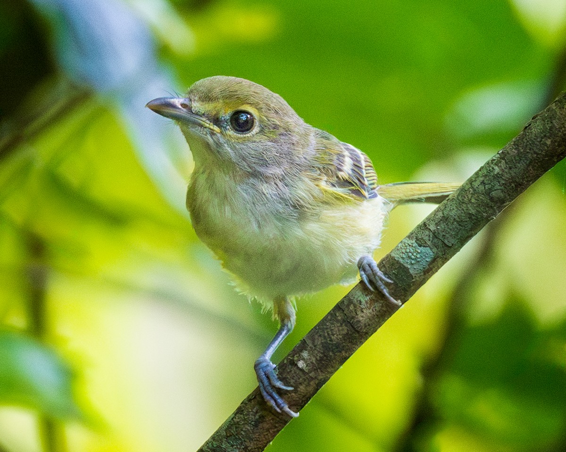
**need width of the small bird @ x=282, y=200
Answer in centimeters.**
3.9 centimeters

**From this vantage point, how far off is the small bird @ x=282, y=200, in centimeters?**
18.7 centimeters

